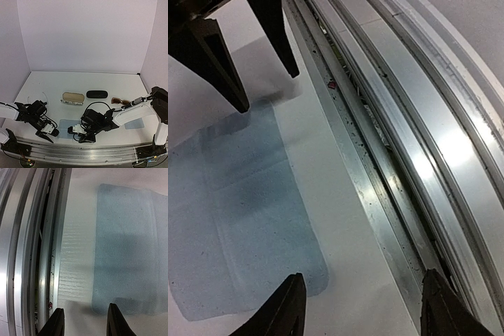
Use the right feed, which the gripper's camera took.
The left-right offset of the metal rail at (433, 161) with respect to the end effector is 4.5 centimeters right.
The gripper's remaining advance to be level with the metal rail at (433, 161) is 6.1 centimeters.
